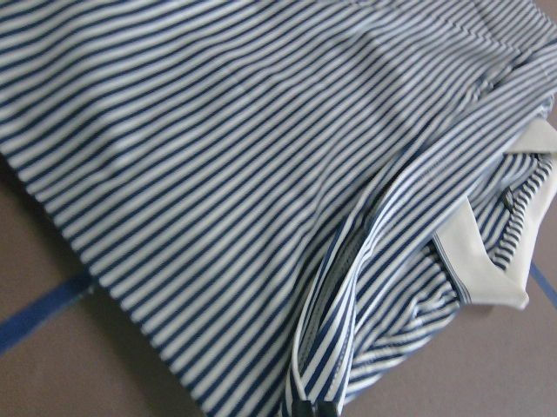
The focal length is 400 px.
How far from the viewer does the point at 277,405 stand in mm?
174

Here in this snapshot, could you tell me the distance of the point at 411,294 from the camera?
9.11 inches

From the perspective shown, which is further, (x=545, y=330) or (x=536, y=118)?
(x=536, y=118)

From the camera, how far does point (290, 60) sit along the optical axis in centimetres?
25.3

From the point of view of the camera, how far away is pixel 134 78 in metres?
0.201

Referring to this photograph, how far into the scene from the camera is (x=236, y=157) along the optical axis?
21.4 centimetres

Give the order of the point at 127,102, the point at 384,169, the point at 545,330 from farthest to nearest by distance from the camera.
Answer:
the point at 545,330 → the point at 384,169 → the point at 127,102

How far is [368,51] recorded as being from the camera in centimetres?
27.6

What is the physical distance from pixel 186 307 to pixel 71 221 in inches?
2.45

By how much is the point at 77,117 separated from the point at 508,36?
357mm

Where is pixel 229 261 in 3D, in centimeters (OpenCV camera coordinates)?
(-2.4, 2.6, 18.9)

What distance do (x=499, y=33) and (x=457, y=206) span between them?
0.645ft

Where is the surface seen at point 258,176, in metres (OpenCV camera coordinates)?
(-0.011, -0.016, 0.215)

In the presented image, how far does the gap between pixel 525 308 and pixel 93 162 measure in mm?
287

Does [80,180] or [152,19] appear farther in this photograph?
[152,19]

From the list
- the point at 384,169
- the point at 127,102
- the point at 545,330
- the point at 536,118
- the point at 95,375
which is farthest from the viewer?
the point at 536,118

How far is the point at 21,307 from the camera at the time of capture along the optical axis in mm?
160

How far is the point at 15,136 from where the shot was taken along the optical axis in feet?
0.586

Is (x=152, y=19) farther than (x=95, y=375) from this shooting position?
Yes

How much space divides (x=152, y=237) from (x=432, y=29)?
271mm

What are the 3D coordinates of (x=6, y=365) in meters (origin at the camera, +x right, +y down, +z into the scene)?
(-0.105, 0.061, 0.153)

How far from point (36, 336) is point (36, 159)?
0.076 metres

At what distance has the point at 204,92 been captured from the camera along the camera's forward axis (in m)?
0.220
